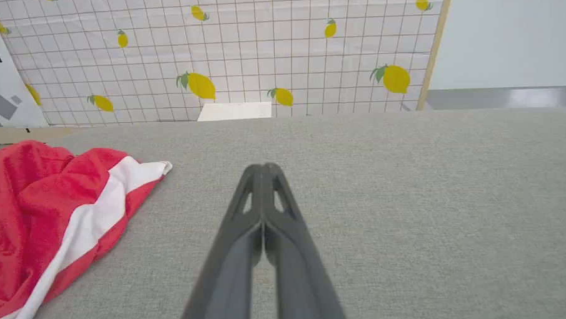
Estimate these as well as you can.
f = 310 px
Q1. Distance between the point at <221, 193> and the point at <374, 9> please
I need it in m. Just the number.
A1. 0.72

Q2. Distance between the point at <269, 103> and the point at <87, 91> please
I need it in m. Just the number.
A2. 0.59

Q3. Distance between the point at <117, 219> and the point at <551, 244> please
I need it in m. Just the number.
A3. 0.38

Q4. Compare the depth of the point at <551, 244> and the point at <269, 103>. Which is farther?
A4. point at <269, 103>

